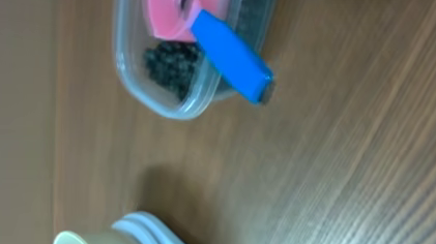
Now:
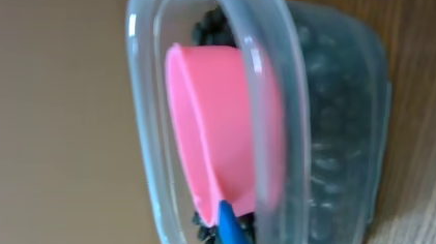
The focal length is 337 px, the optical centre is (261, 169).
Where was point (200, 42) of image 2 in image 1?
out of view
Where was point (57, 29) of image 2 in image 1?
out of view
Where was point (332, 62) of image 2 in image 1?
out of view
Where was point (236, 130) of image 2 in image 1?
out of view
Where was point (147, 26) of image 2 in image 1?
out of view
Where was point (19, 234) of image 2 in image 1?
out of view
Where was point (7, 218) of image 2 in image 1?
out of view
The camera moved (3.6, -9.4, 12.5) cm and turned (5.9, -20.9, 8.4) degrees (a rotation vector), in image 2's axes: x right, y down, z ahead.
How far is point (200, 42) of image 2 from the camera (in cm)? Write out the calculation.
Same point in image 1: out of view, so can't triangulate
Depth ≈ 15.4 cm
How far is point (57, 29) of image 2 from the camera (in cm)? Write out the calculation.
Same point in image 1: out of view, so can't triangulate
Depth ≈ 37.9 cm
